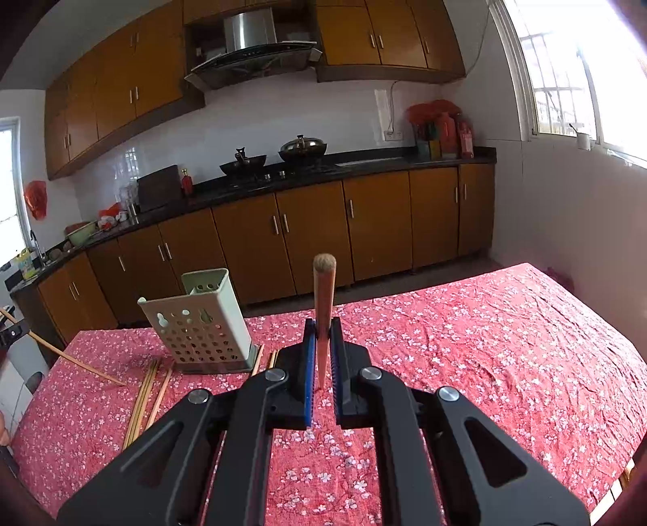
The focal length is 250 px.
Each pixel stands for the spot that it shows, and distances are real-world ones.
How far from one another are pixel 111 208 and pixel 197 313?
2251 millimetres

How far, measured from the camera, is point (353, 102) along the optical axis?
168.4 centimetres

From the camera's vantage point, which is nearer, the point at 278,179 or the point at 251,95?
the point at 278,179

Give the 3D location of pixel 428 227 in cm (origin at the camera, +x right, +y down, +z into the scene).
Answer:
(70.7, -23.8, 156.4)

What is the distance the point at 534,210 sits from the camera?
1168mm

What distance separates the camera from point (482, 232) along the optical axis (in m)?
1.636

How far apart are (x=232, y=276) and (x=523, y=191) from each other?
2.025 m

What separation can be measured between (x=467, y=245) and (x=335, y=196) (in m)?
1.090

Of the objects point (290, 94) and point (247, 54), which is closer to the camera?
point (247, 54)

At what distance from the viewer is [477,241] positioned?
1.667 metres

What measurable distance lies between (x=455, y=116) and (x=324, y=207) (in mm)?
1306

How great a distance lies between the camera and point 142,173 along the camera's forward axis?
163.5cm

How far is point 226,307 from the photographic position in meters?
0.290

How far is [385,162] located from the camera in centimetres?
155.1

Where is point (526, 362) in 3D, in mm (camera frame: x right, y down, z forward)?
(290, 142, 246)

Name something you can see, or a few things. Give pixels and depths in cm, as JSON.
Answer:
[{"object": "green perforated holder", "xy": [201, 323], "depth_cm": 29.2}, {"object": "red floral cloth", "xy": [464, 344], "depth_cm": 31.8}]

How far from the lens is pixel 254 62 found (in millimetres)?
1190
